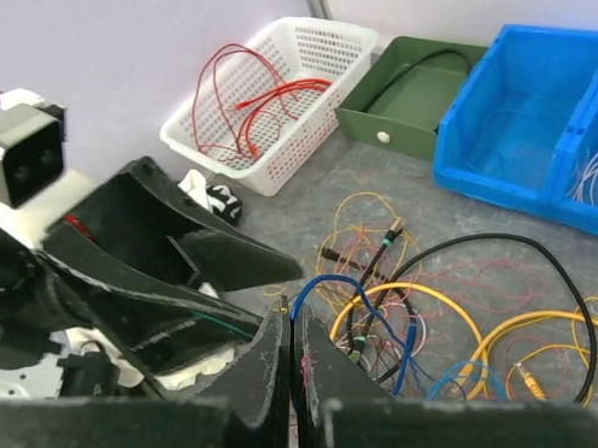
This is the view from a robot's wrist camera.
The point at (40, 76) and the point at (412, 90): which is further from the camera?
The point at (412, 90) is further away.
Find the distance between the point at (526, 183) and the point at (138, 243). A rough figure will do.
I get 543 mm.
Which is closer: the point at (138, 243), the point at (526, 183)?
That's the point at (138, 243).
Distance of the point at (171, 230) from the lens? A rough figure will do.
The point at (171, 230) sits about 295 mm away.
